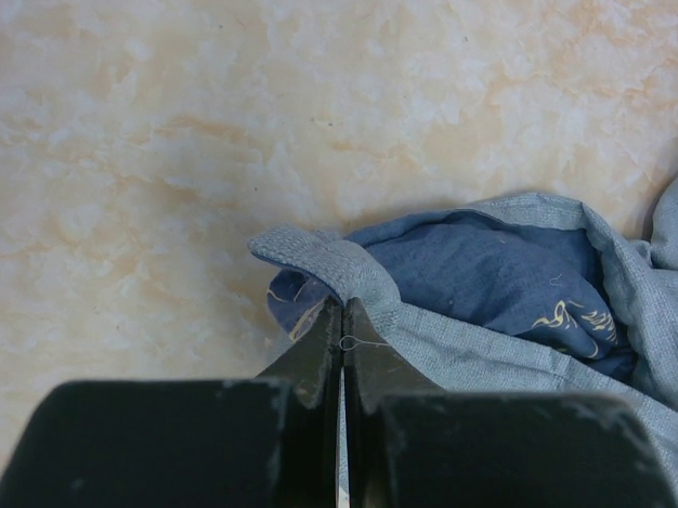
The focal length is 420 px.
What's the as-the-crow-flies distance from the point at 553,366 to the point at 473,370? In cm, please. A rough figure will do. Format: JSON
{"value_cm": 8}
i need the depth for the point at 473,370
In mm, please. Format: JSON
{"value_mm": 316}
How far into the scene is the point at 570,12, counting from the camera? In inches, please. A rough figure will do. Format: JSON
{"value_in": 15}
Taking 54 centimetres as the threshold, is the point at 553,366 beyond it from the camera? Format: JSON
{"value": false}
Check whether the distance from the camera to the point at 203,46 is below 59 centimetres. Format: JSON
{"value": true}
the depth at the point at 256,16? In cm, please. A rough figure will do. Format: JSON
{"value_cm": 31}
